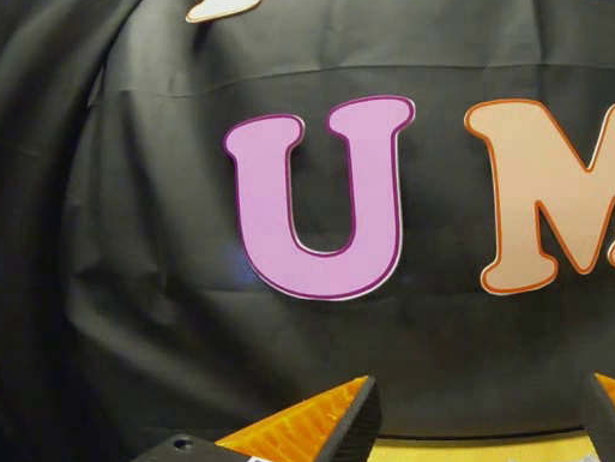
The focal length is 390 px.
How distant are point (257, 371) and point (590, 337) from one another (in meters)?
0.545

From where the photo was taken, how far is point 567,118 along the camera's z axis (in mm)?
442

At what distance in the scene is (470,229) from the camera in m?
0.489

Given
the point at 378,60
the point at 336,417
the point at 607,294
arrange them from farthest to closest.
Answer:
the point at 378,60, the point at 607,294, the point at 336,417

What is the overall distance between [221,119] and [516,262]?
542mm

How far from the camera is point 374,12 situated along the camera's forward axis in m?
0.557

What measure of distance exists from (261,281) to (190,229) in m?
0.163

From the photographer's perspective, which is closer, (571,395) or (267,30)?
(571,395)

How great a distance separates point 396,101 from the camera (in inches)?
19.57

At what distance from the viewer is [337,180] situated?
0.559 metres

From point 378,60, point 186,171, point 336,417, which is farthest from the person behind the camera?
point 186,171

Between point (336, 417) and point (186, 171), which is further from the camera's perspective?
point (186, 171)

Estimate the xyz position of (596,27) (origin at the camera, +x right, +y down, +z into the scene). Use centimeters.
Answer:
(43.6, -40.1, 41.8)

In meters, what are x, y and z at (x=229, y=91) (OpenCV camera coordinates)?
(-0.157, -0.261, 0.634)

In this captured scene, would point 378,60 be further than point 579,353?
Yes

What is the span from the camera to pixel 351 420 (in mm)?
115

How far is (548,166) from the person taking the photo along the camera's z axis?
0.447 m

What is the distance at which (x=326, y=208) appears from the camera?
0.564 m

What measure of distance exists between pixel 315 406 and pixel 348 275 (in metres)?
0.425

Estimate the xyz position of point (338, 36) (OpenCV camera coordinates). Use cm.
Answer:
(2.1, -36.2, 57.4)

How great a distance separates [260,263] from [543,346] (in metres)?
0.447

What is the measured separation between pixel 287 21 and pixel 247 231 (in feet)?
1.364

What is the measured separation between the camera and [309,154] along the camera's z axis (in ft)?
1.887
